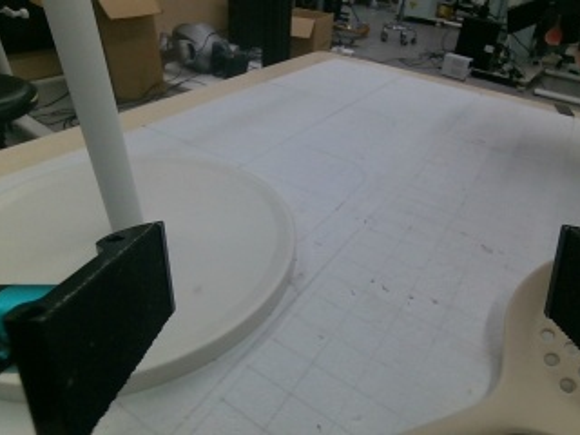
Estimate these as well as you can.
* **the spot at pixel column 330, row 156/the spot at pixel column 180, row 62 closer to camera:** spot at pixel column 330, row 156
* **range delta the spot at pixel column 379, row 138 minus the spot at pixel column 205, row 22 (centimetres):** -250
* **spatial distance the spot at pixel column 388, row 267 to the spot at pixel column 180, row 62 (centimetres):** 274
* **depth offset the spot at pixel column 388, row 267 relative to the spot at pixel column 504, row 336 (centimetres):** 5
